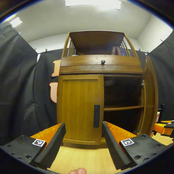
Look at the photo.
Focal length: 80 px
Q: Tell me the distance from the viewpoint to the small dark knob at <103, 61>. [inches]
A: Approximately 17.7 in
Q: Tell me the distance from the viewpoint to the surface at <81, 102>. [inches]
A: Approximately 17.2 in
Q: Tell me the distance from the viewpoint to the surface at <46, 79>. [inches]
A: Approximately 41.3 in
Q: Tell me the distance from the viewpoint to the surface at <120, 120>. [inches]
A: Approximately 28.1 in
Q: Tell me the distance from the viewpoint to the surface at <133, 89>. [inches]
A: Approximately 22.8 in
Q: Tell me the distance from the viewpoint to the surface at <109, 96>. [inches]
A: Approximately 30.5 in
